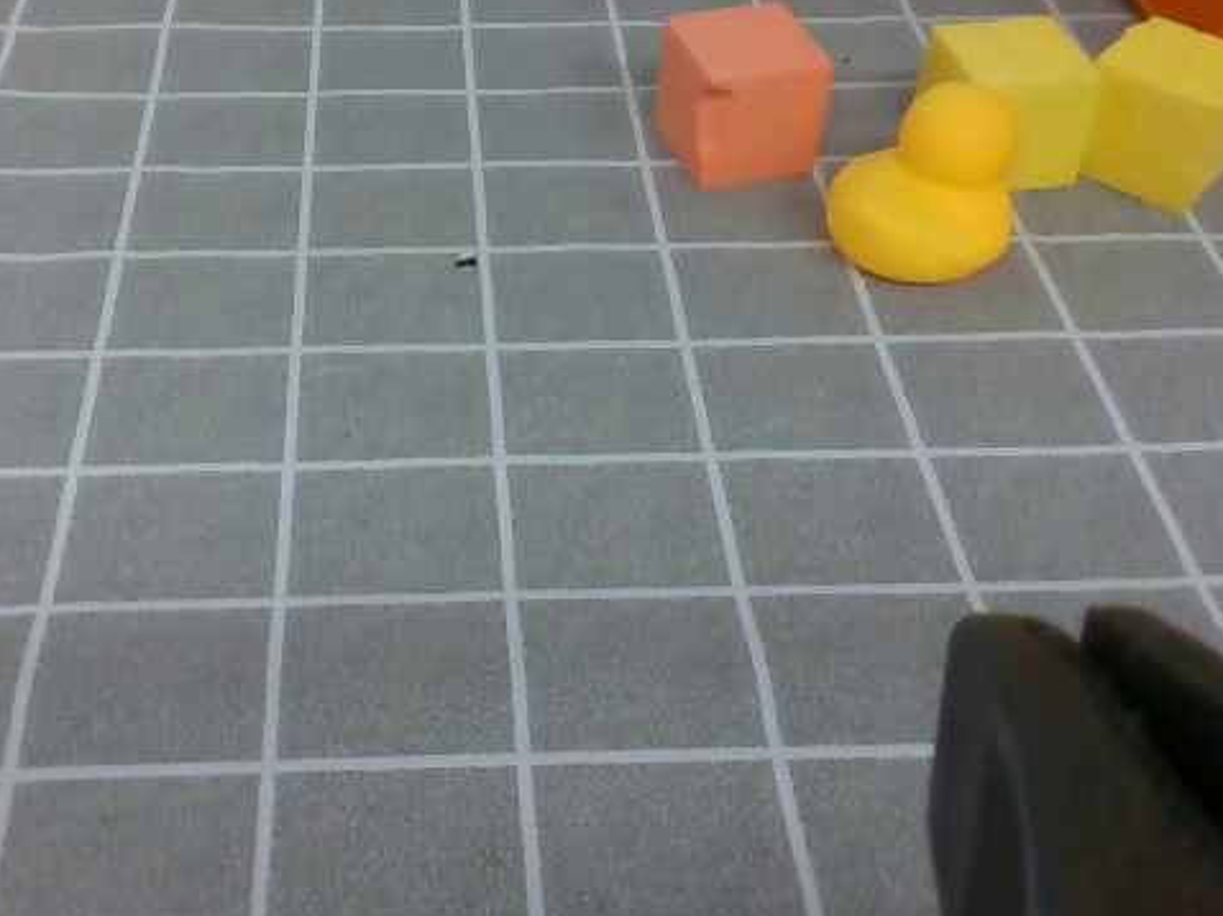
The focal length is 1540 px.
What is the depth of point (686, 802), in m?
0.298
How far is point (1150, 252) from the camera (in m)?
0.421
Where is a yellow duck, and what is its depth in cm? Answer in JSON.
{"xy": [917, 211], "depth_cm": 40.1}
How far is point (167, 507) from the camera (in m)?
0.356
